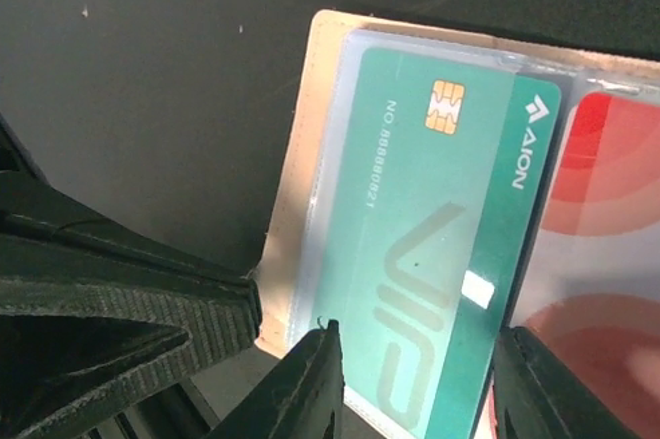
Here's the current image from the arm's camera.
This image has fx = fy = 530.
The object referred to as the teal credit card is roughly 85 millimetres long.
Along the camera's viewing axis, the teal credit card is 116 millimetres out.
